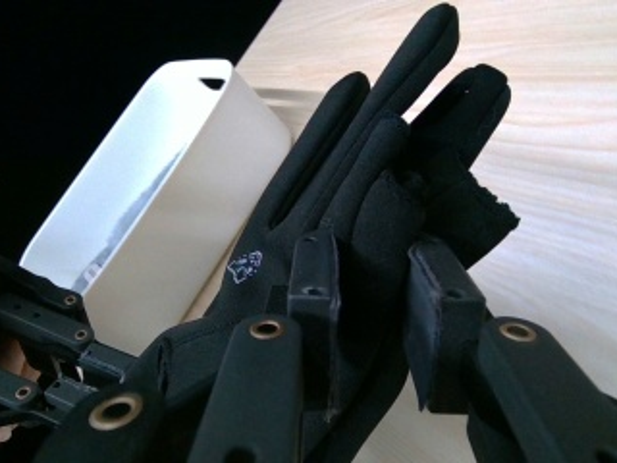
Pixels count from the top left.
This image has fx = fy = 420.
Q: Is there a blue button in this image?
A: no
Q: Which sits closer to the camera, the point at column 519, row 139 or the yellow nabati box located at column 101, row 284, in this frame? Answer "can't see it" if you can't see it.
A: can't see it
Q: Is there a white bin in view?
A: yes
